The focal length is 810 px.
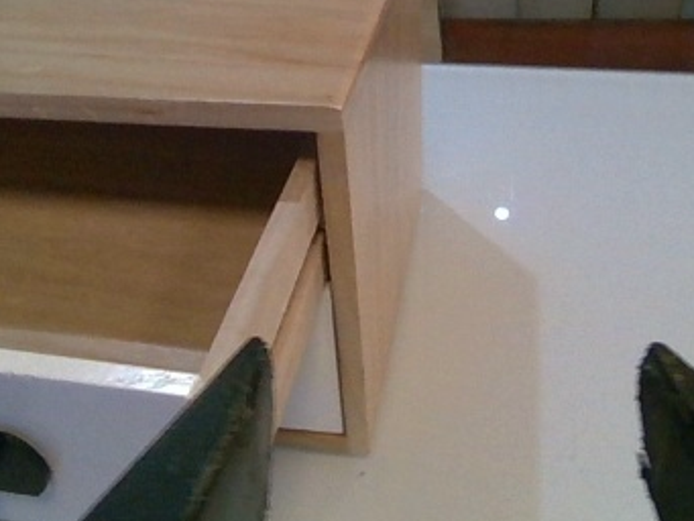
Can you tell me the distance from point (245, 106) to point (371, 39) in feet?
0.250

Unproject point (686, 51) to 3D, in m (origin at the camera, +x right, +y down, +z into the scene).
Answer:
(0.446, -0.273, 1.019)

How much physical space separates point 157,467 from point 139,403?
0.155 m

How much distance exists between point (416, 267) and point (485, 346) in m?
0.088

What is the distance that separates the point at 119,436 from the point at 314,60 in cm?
17.3

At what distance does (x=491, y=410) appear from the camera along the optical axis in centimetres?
46.9

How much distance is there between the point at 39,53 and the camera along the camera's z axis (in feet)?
1.181

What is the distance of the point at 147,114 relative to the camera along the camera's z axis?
323 mm

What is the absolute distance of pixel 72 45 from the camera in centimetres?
36.4

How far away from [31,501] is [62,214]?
0.592ft

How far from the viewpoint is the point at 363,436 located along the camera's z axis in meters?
0.431

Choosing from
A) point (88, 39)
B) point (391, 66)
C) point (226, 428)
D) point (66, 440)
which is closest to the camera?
point (226, 428)

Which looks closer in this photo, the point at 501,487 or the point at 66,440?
the point at 66,440

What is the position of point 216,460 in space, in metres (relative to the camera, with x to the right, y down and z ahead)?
(-0.012, 0.019, 0.078)

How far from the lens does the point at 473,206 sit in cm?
62.2

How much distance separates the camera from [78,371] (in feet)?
0.753

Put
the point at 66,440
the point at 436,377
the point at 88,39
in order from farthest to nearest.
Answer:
the point at 436,377
the point at 88,39
the point at 66,440

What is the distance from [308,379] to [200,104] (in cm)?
15.5

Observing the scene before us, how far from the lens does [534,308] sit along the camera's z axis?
1.748ft

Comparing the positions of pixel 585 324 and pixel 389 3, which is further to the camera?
pixel 585 324

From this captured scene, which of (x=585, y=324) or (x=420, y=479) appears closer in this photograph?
(x=420, y=479)

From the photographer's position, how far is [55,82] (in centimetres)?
33.6

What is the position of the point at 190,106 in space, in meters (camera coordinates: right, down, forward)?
(-0.061, -0.060, 0.316)
